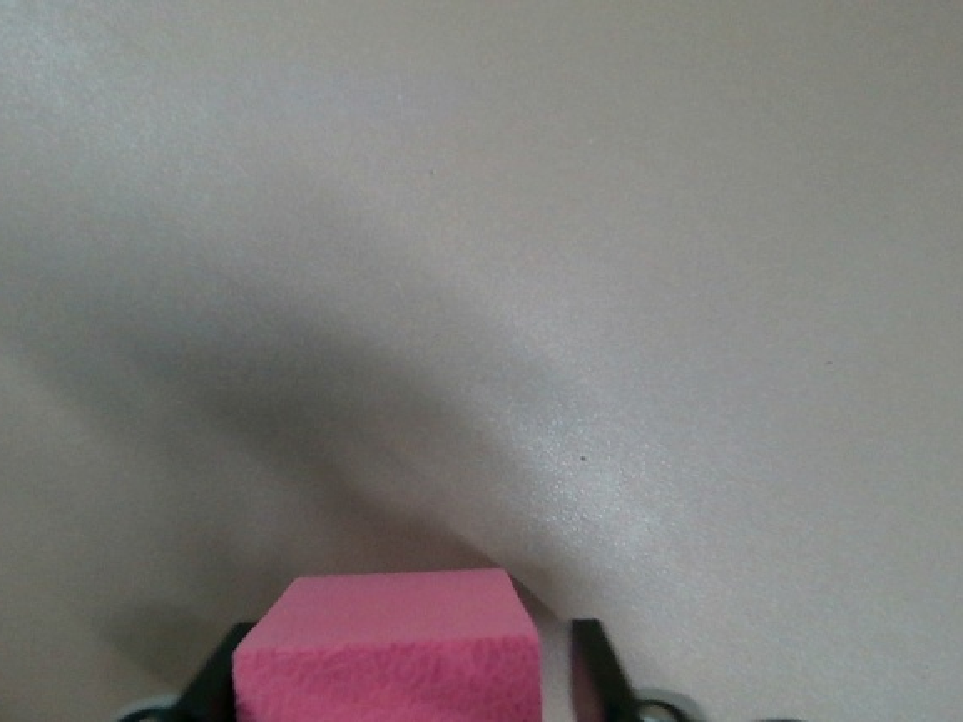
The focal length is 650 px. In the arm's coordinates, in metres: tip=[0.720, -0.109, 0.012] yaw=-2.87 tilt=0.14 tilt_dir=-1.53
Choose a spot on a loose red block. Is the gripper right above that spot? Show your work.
Loose red block: at (392, 696)
Spot straight below the gripper: (419, 639)
Gap right in the picture: about -0.004 m
Gap up in the picture: about 0.005 m (measured in the arm's xy plane; from this camera angle, the point appears below the landing spot)
Picture right, in the arm's axes = (cos(yaw), sin(yaw)) = (cos(-2.87), sin(-2.87)) = (-0.963, -0.268)
Picture up, in the arm's axes = (-sin(yaw), cos(yaw)) = (0.268, -0.963)
Move = gap right * picture right + gap up * picture up = -0.004 * (-0.963, -0.268) + 0.005 * (0.268, -0.963) = (0.005, -0.004) m
New position = tip + move = (0.720, -0.109) + (0.005, -0.004) = (0.725, -0.113) m
Length of the move = sqrt(0.005^2 + (-0.004)^2) = 0.006 m
Lined up (within 0.02 m)? 0.006 < 0.02, so yes
